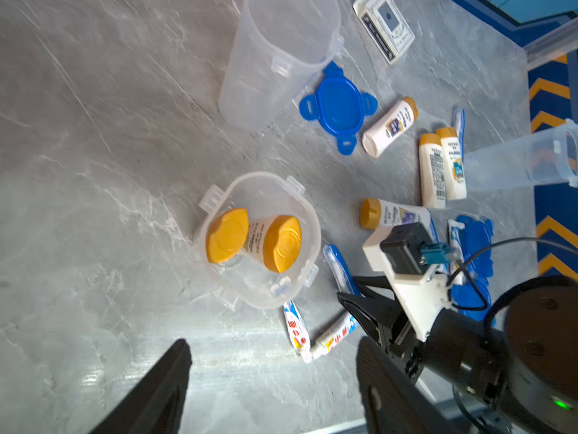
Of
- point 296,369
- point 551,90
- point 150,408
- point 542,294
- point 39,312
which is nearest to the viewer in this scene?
point 150,408

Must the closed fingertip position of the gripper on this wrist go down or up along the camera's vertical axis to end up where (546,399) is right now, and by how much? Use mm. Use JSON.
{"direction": "down", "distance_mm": 38}

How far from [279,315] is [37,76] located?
0.338 m

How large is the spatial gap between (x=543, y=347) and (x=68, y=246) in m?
0.350

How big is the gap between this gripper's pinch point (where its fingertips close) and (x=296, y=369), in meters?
0.250

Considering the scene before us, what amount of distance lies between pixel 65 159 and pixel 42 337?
0.500 ft

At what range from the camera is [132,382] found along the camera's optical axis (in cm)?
23.1

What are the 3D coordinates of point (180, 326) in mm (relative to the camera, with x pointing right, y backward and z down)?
(-116, -253, 109)

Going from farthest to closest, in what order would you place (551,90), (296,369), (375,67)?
1. (551,90)
2. (375,67)
3. (296,369)

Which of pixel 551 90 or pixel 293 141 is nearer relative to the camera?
pixel 293 141

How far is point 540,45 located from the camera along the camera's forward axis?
2.064 feet

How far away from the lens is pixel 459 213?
1.548 feet

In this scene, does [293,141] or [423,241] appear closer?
[423,241]

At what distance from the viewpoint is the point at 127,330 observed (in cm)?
23.2

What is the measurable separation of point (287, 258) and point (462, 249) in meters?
0.417

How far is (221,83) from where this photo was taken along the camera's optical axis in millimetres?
288

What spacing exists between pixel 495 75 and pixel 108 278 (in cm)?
79.5

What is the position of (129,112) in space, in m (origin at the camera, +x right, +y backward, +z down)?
(-0.167, -0.243, -0.103)

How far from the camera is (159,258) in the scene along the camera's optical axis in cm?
24.7

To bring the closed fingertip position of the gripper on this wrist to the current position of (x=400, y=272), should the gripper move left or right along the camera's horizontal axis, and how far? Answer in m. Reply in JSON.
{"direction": "right", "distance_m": 0.098}

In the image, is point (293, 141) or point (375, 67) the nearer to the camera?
point (293, 141)

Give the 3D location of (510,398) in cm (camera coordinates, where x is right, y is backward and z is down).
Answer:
(15.7, -18.5, 12.1)

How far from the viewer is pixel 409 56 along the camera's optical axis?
440mm

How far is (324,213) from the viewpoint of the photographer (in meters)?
0.341

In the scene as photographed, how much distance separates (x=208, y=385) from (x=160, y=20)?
382 mm

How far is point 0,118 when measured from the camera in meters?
0.198

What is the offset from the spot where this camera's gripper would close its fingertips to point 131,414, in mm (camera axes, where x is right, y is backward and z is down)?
(-33, 37, -3)
